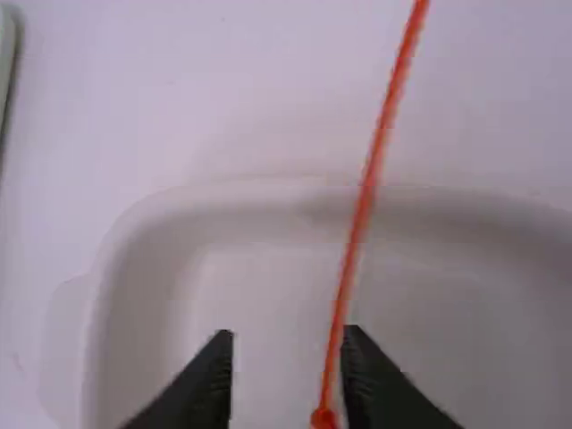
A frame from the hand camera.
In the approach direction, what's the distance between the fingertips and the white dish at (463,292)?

Approximately 0.038 m

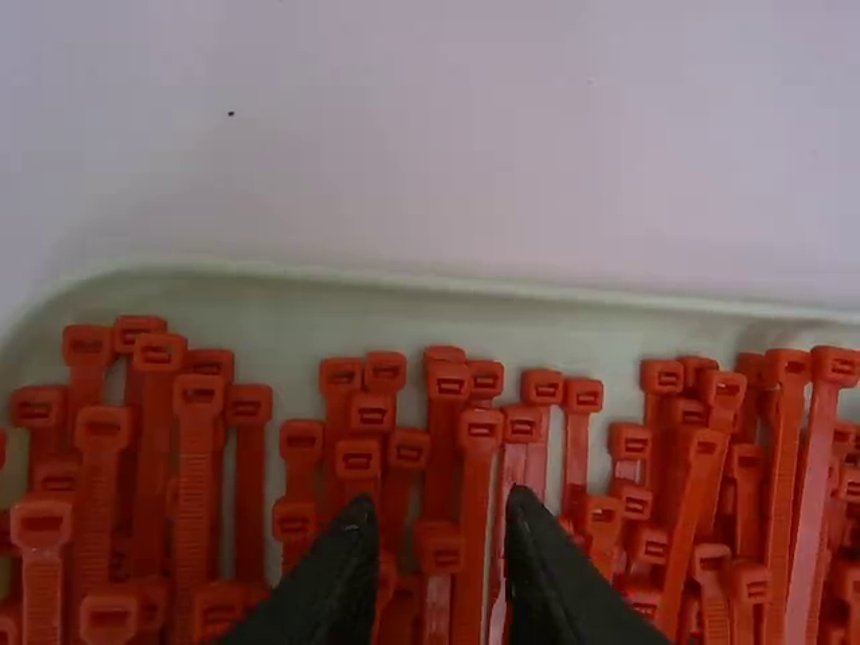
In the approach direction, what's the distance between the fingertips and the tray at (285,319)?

Approximately 0.038 m

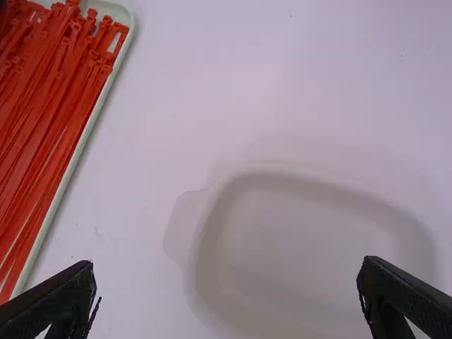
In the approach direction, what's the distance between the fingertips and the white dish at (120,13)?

Approximately 0.306 m

